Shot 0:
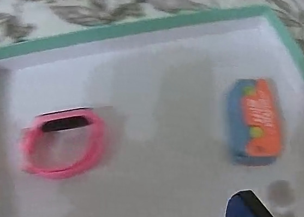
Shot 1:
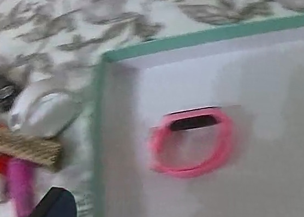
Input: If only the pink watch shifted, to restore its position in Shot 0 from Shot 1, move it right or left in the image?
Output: left
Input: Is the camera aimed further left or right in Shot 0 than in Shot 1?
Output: right
